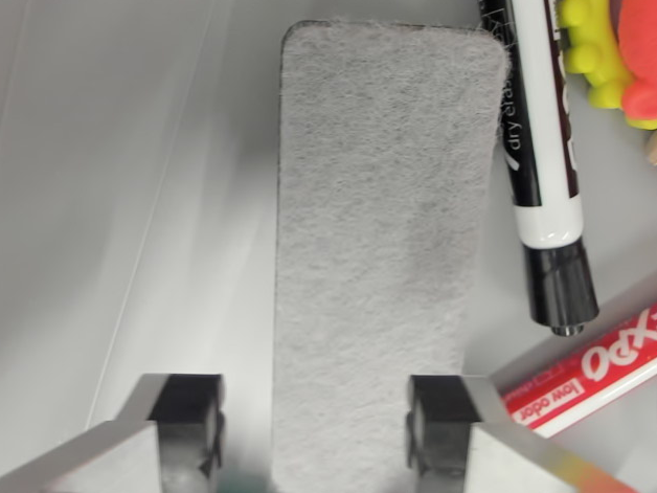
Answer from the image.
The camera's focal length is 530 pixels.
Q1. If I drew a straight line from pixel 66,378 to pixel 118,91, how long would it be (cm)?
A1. 9.6cm

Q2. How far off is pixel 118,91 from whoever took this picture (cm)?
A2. 15.3cm

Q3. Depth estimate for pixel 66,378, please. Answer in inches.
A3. 7.1in

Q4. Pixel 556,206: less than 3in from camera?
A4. nope

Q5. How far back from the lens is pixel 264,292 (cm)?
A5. 16.8cm

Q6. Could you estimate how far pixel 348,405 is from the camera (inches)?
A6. 5.7in

